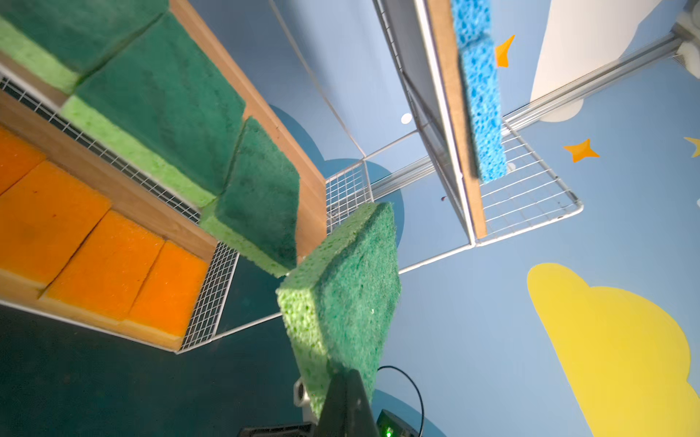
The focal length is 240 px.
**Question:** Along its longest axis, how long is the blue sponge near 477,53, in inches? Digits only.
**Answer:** 3.2

